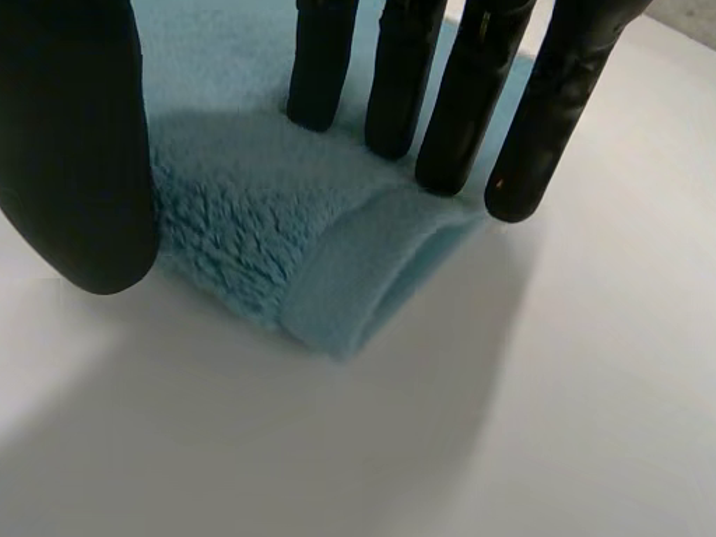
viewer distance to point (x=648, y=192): 234 mm
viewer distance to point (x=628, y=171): 242 mm
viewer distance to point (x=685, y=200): 245 mm
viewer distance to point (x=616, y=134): 265 mm
